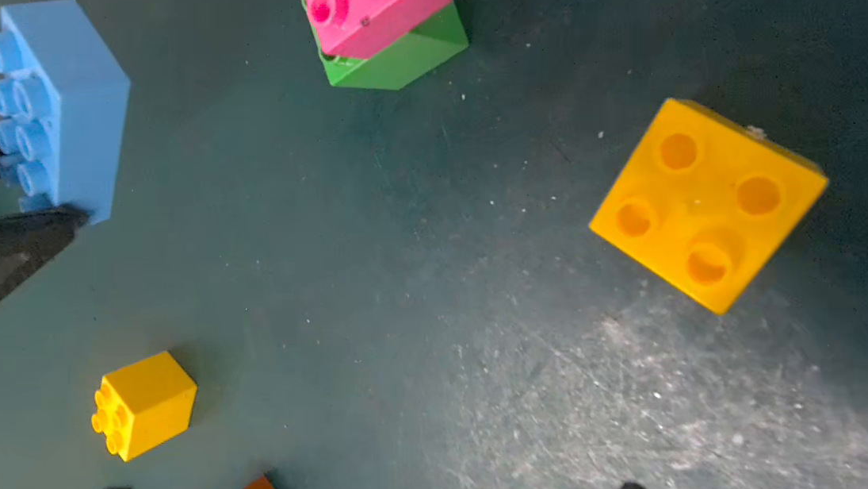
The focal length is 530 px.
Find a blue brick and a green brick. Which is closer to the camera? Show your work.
Blue brick: at (63, 88), depth ≈ 14.0 cm
Green brick: at (437, 38), depth ≈ 16.2 cm
Compare the depths: 14.0 < 16.2
Answer: blue brick
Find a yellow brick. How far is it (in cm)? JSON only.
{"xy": [707, 200], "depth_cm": 11.1}
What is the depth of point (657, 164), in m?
0.116
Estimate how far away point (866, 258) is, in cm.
12.6
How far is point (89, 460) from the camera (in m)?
0.396
